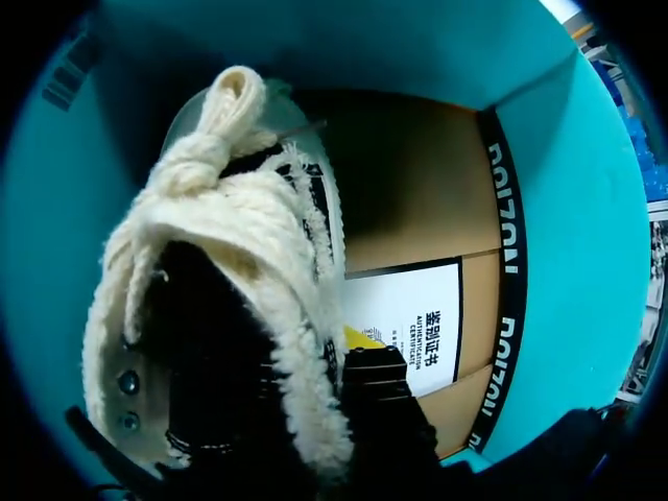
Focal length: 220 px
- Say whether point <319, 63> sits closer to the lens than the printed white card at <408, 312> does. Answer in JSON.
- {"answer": true}
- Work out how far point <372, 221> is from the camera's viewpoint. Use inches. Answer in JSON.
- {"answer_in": 5.7}
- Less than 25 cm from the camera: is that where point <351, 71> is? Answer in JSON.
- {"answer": true}
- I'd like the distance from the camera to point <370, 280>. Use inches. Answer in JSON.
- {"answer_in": 5.7}
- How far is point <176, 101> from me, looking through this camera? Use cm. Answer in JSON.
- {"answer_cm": 10.0}
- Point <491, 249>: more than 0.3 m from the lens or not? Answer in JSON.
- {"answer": false}
